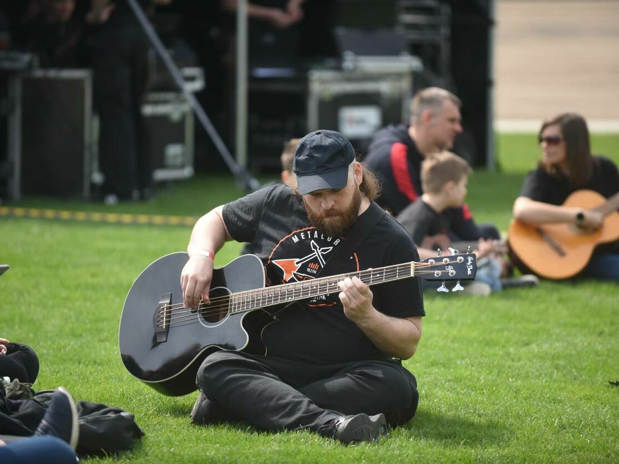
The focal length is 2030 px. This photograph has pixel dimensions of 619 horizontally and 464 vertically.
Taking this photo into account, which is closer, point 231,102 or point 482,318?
point 482,318

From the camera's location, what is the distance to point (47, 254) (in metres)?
16.9

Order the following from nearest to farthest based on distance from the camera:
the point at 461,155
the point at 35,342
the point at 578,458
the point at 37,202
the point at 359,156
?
the point at 578,458 < the point at 359,156 < the point at 35,342 < the point at 37,202 < the point at 461,155

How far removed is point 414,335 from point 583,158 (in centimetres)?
754

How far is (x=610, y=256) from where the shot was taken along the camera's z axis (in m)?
16.1

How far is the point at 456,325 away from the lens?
1324 centimetres

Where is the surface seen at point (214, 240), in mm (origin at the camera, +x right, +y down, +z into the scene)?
(-445, 41, 9509)

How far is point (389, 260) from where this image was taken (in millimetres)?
8788

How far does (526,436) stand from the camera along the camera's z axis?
29.0ft

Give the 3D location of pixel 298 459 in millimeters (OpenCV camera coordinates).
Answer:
(-43, 892, 7930)

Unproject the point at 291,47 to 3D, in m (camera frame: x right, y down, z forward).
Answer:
(-0.27, -2.73, 29.95)

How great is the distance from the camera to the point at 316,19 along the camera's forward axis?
30765mm

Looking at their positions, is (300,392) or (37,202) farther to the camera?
(37,202)

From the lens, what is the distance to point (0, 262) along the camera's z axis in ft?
52.3

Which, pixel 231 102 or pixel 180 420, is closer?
pixel 180 420

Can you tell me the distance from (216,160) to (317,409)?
76.6ft

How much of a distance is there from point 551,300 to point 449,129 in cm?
168

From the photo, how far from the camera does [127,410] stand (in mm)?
9416

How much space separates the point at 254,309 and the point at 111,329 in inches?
150

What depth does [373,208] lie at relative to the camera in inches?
355

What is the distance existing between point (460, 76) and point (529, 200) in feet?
50.0

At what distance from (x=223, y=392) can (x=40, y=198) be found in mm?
14467

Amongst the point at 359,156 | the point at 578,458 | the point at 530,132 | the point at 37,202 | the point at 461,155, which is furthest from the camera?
the point at 530,132
